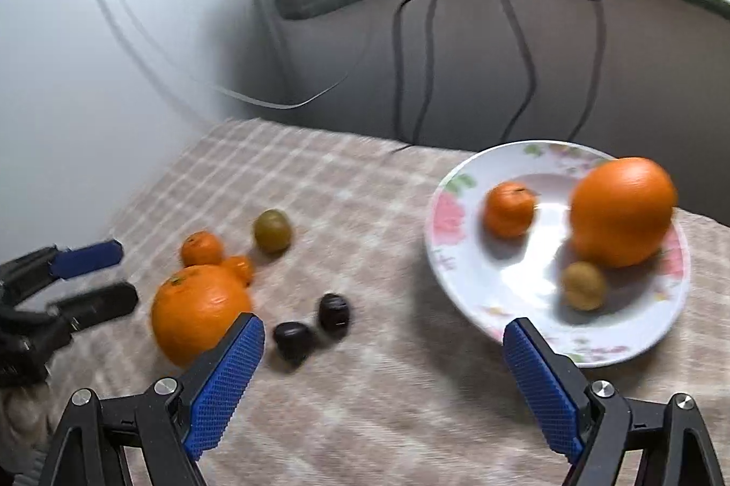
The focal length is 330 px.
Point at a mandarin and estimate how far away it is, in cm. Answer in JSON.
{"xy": [509, 209], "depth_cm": 19.5}
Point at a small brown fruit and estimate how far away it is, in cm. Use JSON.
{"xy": [584, 286], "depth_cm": 15.4}
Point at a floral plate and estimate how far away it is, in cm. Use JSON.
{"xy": [518, 304], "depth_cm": 17.5}
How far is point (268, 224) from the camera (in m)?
0.24
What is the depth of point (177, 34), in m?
0.34
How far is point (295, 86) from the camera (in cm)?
53.9
